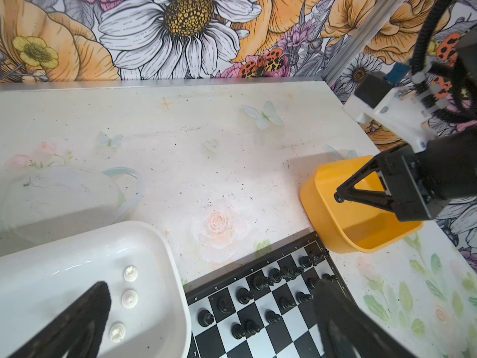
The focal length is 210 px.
To place the black pawn at [205, 317] at the board at [285, 345], the robot would have to move it horizontally to the right in the image.
Since the white chessmen at [130, 296] won't move, the black pawn at [205, 317] must go to the left in the image to meet it.
